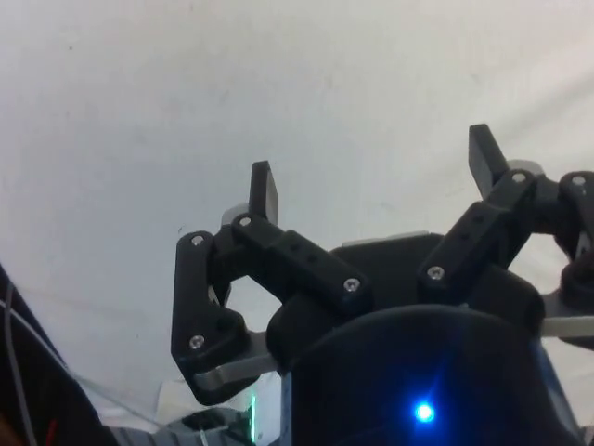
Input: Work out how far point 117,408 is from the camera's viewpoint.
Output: 91.4 centimeters
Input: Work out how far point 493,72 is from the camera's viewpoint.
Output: 51.1 centimeters
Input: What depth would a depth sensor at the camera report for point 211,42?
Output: 49.5 centimeters
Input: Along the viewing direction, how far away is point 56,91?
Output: 52.9 centimeters
